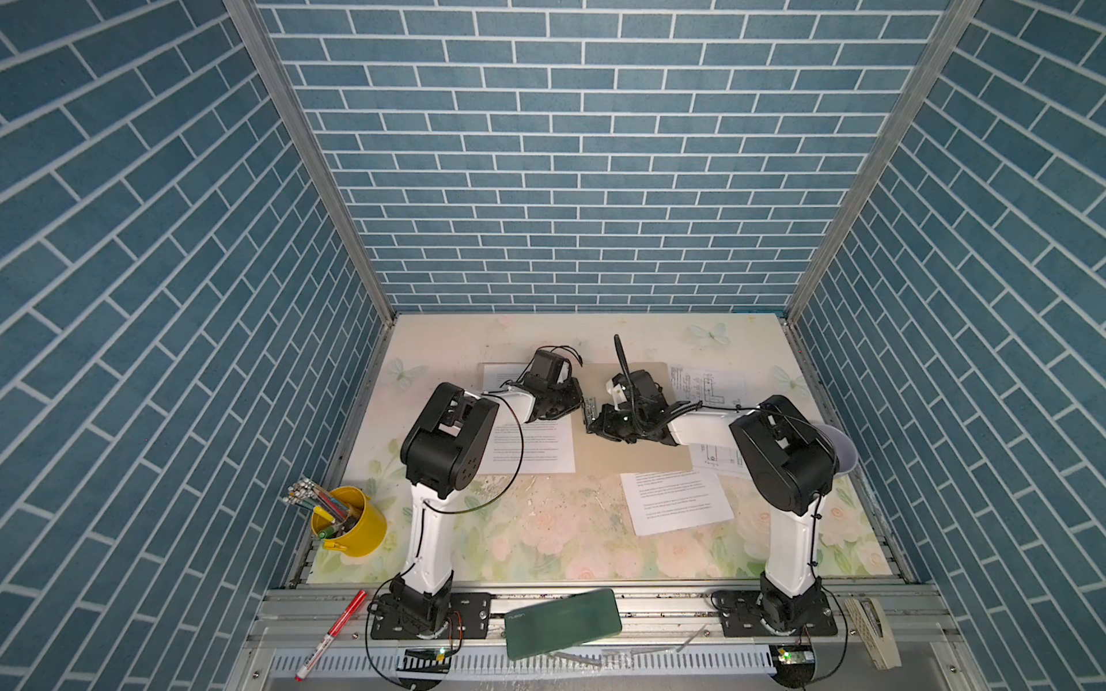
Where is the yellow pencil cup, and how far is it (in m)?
(347, 522), 0.732 m
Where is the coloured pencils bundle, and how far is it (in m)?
(330, 515), 0.756 m
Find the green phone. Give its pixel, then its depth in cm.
(583, 617), 73.6 cm
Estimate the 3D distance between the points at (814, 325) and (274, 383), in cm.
129.5
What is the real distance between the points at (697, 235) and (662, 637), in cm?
87.4
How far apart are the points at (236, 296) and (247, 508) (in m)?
0.362
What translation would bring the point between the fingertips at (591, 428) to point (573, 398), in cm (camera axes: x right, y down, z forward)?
-4.3, -7.5, -4.5
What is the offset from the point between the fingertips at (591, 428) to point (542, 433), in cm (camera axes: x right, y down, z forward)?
-11.4, 1.1, -0.6
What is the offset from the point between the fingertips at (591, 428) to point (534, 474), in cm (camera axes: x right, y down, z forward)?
-12.8, 9.0, -6.0
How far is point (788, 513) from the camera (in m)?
0.551
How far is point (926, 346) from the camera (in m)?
0.798
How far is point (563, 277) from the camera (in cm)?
117.6
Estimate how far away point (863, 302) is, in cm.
98.1
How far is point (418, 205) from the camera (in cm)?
101.3
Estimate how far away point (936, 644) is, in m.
0.733
